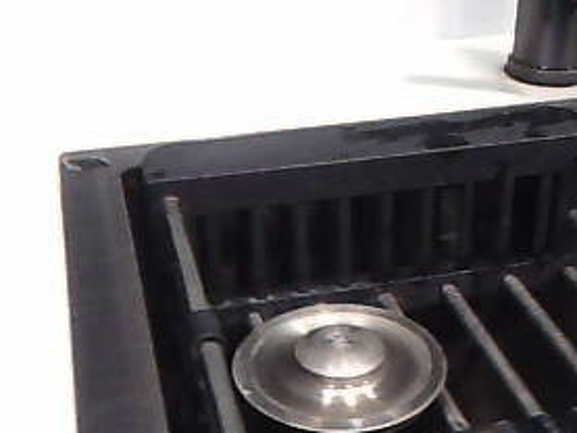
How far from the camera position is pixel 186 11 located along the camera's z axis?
52.6 cm

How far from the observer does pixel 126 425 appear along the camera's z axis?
0.874ft

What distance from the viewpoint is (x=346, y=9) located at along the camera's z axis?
1.780 feet

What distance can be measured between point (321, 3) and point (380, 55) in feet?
0.152

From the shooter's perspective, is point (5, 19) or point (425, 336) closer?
point (425, 336)

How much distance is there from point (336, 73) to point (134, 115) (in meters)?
0.117

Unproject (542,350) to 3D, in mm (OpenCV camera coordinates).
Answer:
(117, 62, 427)

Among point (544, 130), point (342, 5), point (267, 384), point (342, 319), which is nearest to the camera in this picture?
point (267, 384)

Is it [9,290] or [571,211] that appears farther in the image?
[571,211]

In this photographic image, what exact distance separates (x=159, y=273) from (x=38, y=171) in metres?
0.079

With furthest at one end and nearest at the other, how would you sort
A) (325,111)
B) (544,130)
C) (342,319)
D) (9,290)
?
(325,111), (544,130), (342,319), (9,290)

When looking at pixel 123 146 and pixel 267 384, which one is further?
pixel 123 146

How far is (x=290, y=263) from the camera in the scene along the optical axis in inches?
17.16

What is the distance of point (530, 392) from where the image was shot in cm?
40.8

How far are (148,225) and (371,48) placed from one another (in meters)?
0.213

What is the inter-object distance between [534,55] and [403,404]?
0.755 ft

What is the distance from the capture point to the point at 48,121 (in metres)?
0.480

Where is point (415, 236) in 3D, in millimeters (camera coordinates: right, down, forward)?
(60, 9, 440)

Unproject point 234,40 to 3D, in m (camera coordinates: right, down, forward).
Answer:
(-0.030, -0.098, 0.538)

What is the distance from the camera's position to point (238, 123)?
1.542ft

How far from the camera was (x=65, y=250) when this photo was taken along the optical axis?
357mm

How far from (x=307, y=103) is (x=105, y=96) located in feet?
0.347

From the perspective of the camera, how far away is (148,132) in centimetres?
46.5
